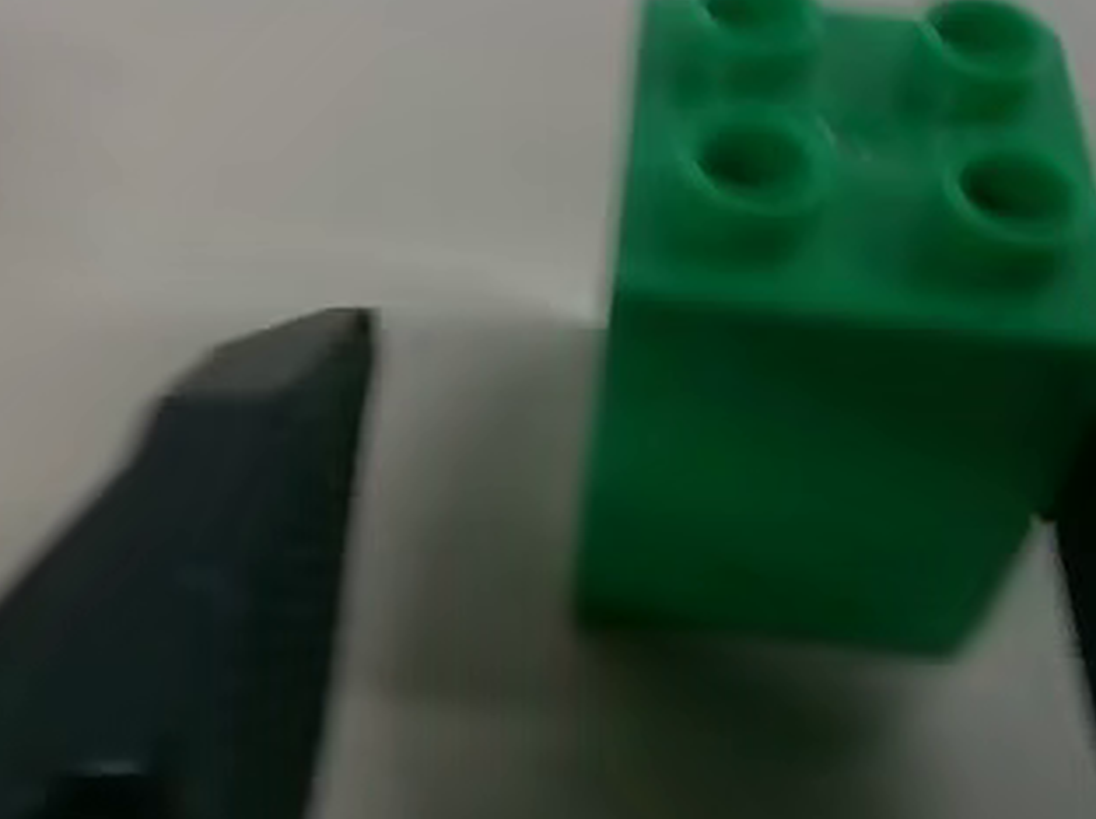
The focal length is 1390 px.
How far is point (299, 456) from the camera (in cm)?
8.3
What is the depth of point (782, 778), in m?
0.10
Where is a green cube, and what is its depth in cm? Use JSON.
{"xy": [866, 341], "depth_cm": 8.2}
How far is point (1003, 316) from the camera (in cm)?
8.1
